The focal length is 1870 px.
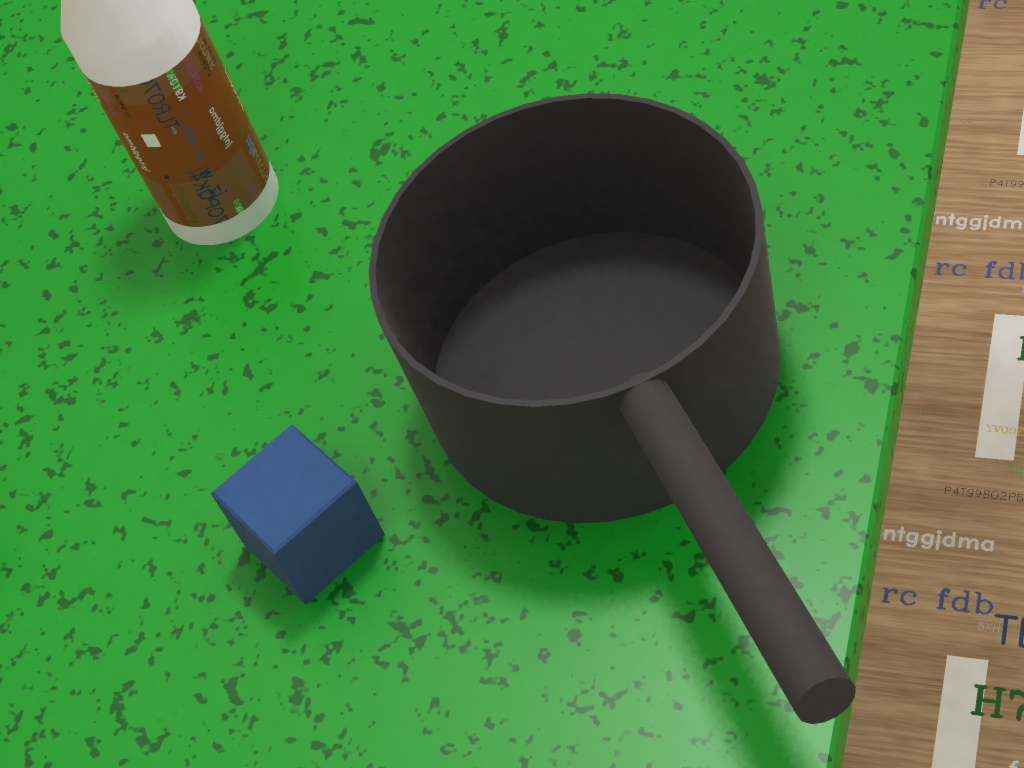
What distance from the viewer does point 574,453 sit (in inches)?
30.45

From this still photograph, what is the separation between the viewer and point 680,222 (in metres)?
0.885

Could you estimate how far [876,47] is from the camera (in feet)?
3.108

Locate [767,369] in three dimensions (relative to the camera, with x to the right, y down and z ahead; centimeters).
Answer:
(11.1, -0.6, 81.6)

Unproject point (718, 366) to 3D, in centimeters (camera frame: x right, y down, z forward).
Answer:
(8.4, -0.7, 76.6)

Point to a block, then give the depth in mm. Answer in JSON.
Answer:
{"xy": [299, 513], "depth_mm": 800}

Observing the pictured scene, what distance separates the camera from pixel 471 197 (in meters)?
0.867

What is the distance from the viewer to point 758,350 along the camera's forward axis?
0.795 m

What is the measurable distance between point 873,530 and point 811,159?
0.687 feet

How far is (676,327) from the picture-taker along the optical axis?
868mm

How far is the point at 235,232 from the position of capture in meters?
0.964

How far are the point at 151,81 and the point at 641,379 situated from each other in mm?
292

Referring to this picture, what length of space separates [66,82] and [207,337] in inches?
8.88

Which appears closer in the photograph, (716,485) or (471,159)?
(716,485)

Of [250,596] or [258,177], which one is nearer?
[250,596]

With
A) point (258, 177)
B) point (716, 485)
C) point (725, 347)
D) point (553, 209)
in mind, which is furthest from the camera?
point (258, 177)

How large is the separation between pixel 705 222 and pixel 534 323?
93 millimetres

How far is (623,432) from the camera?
764mm
